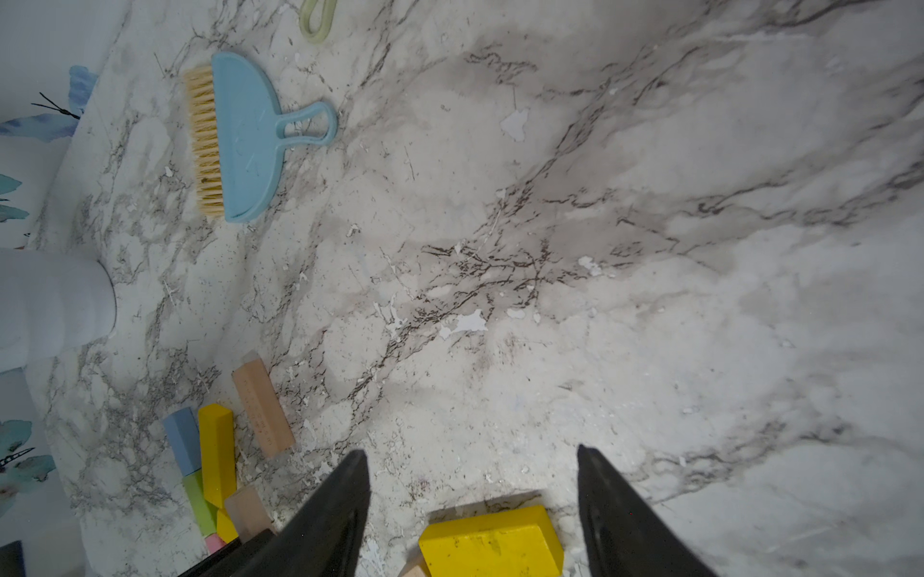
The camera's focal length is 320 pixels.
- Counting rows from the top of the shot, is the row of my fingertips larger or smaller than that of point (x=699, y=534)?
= smaller
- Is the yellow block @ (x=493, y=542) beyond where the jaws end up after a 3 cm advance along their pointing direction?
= yes
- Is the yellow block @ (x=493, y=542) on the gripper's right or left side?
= right
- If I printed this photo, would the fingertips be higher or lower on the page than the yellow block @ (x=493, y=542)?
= higher
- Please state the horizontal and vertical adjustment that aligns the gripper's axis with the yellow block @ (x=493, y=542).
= right: 1.6 cm; down: 12.6 cm
